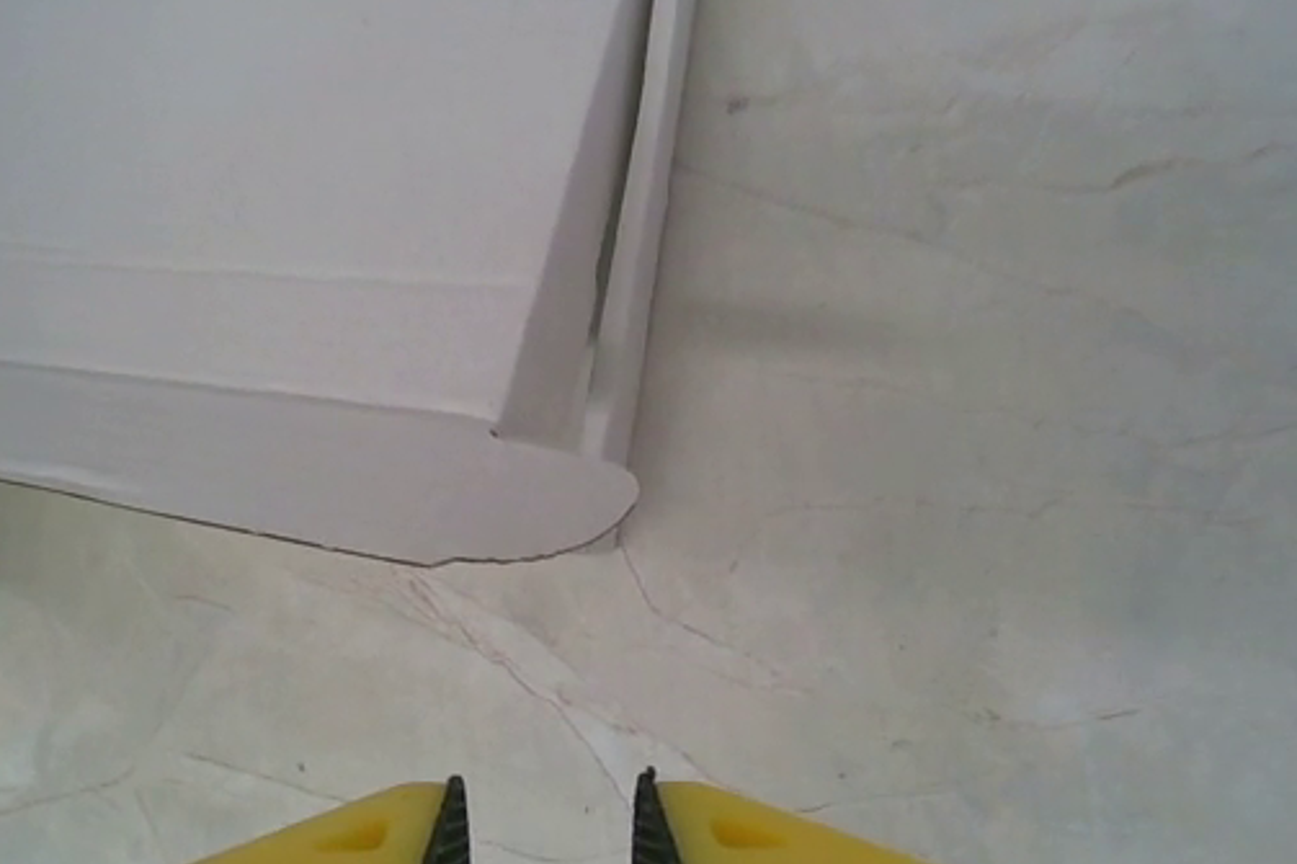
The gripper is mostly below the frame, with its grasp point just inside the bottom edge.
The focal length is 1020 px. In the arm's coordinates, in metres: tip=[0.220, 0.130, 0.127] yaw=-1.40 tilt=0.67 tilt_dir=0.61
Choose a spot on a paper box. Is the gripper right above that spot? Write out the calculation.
Paper box: pixel (243, 217)
Spot straight below the gripper: (734, 703)
Gap right in the image ≈ -0.091 m
Gap up in the image ≈ 0.099 m
Image right, in the arm's axes = (cos(yaw), sin(yaw)) = (cos(-1.40), sin(-1.40)) = (0.170, -0.985)
Image up, in the arm's axes = (-sin(yaw), cos(yaw)) = (0.985, 0.170)
Move = gap right × image right + gap up × image up = -0.091 × (0.170, -0.985) + 0.099 × (0.985, 0.170) = (0.082, 0.106) m
Target = tip + move = (0.220, 0.130) + (0.082, 0.106) = (0.302, 0.236) m
Length of the move = √(0.082² + 0.106²) = 0.134 m
Lined up (within 0.02 m)? 0.134 ≥ 0.02, so no
